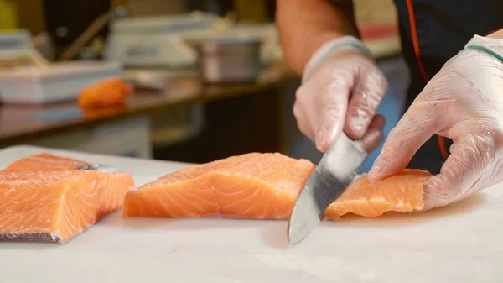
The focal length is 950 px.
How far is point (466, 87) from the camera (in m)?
0.863
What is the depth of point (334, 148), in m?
0.955
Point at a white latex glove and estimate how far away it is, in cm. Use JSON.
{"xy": [341, 95], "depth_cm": 99.8}
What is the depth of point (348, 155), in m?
0.963
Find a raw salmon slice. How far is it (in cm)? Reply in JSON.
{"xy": [225, 190], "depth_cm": 89.2}
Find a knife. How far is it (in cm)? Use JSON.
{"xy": [325, 186], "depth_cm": 90.7}
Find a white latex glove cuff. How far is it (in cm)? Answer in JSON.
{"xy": [332, 49], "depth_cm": 111.0}
